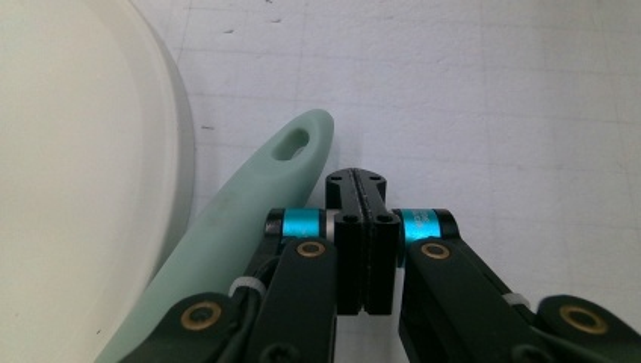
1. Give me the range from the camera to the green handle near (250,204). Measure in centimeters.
8.4 centimetres.
